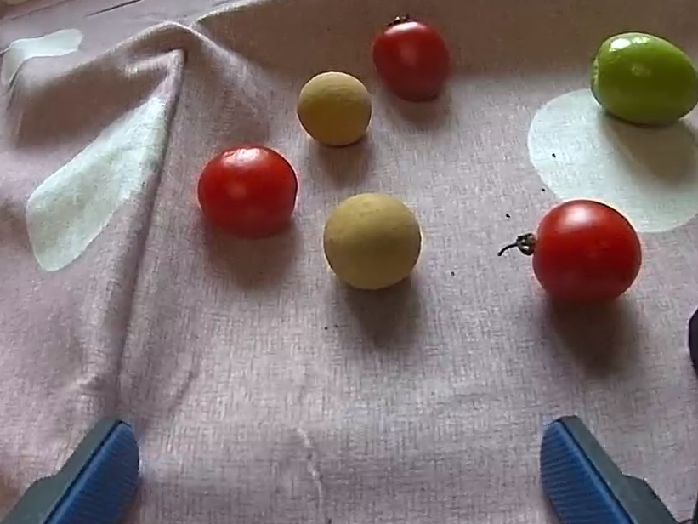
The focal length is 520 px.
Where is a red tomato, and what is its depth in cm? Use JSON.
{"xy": [246, 187], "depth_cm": 14.8}
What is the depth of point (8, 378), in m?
0.125
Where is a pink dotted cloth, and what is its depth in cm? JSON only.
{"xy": [14, 276], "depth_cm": 15.6}
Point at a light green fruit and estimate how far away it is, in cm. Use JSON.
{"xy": [643, 80], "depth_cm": 14.6}
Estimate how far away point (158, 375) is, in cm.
12.5
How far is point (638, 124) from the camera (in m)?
0.164
